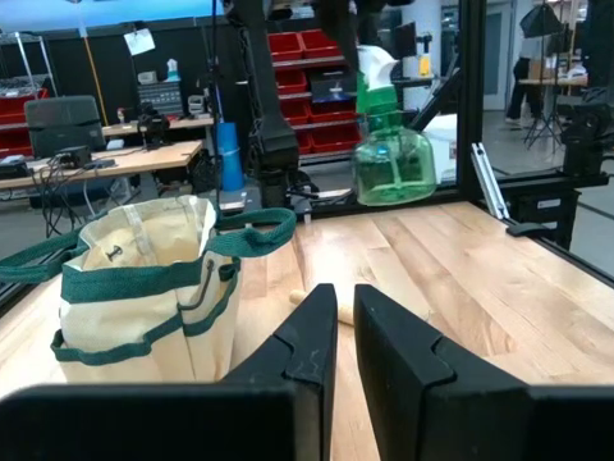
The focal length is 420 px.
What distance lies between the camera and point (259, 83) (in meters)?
0.694

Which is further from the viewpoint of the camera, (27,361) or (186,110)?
(186,110)

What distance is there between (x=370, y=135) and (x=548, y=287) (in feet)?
0.876

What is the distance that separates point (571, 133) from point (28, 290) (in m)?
0.957

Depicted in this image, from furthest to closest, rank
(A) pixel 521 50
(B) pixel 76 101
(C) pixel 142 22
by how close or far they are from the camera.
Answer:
(A) pixel 521 50 → (C) pixel 142 22 → (B) pixel 76 101

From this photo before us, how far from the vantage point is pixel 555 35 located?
4752 mm

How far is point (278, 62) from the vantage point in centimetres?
429.4

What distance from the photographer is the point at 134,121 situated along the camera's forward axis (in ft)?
14.673

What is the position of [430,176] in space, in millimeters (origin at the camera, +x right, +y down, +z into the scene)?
(125, -55, 420)

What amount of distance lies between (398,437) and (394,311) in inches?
0.94

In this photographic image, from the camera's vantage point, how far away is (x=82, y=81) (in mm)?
4312

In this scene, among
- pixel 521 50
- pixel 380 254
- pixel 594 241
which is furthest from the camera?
pixel 521 50

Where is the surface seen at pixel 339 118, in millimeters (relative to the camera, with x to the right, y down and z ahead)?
(353, -1206, 4475)

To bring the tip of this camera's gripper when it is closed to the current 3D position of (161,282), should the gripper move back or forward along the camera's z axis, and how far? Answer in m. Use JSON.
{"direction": "forward", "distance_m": 0.151}

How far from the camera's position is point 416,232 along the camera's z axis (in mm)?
657

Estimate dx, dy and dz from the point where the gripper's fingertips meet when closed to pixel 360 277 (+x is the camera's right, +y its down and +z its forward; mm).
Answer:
(58, 40, 423)

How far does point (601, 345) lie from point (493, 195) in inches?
15.06

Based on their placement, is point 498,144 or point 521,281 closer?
point 521,281

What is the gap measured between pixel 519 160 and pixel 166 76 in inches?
151.74

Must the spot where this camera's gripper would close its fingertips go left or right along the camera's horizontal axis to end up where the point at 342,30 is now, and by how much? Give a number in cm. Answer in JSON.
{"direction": "right", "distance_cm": 2.7}

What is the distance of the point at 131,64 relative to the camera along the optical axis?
4.343m

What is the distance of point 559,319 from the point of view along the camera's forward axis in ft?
1.329

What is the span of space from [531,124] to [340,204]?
524.9 cm

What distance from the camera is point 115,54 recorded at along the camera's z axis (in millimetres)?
4298

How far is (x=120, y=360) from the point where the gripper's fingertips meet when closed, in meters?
0.211

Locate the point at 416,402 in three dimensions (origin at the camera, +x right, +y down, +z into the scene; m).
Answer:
(0.016, 0.026, 0.061)

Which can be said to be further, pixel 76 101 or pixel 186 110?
pixel 186 110
